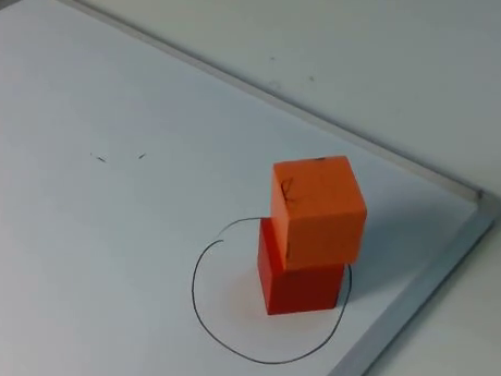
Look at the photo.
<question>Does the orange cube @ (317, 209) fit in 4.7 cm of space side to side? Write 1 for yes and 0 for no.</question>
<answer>0</answer>
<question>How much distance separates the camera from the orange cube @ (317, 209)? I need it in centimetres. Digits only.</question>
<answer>41.3</answer>
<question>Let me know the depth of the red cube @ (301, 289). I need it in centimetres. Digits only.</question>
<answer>46.5</answer>
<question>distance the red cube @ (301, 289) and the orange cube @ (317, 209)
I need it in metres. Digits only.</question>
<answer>0.073</answer>
